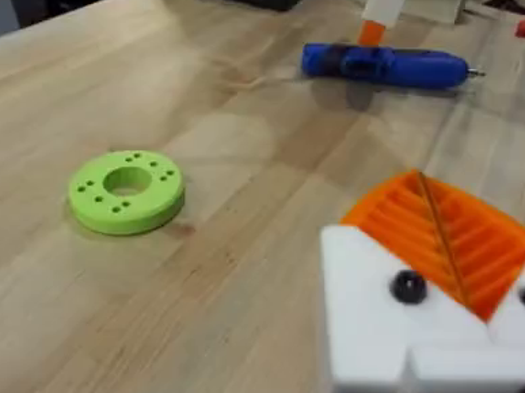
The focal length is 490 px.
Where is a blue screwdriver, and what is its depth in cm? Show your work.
Pixel: (421, 69)
Opposite edges: (391, 84), (394, 49)
Size in pixels = √((394 - 391)² + (84 - 49)²) = 35 px
Actual size ≈ 4.2 cm
Depth = focal length × actual size / size in pixels = 490 × 4.2 / 35 = 58.8 cm
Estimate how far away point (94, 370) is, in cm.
29.6
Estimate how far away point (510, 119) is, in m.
0.585
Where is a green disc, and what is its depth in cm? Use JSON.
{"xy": [126, 191], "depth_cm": 41.6}
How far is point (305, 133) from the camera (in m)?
0.519
